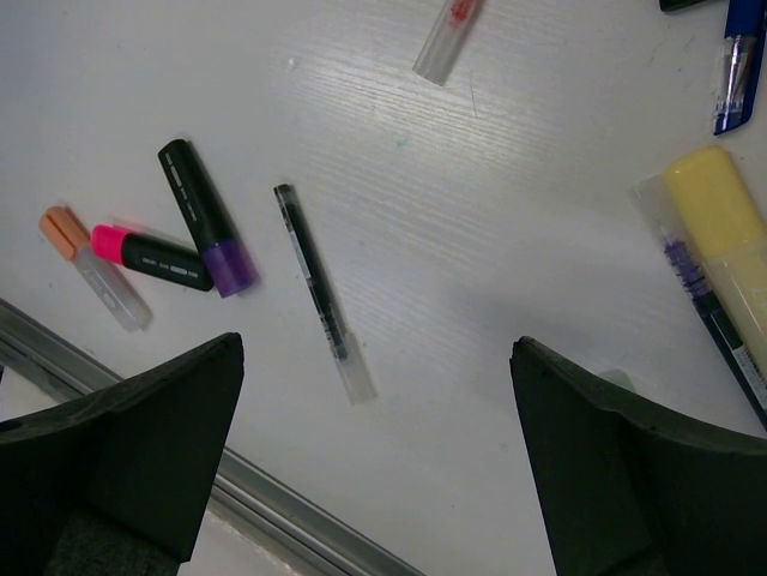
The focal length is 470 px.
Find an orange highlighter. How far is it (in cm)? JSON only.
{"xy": [60, 225], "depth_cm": 36.1}
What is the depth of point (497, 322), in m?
0.251
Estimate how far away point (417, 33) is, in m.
0.232
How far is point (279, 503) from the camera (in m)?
0.353
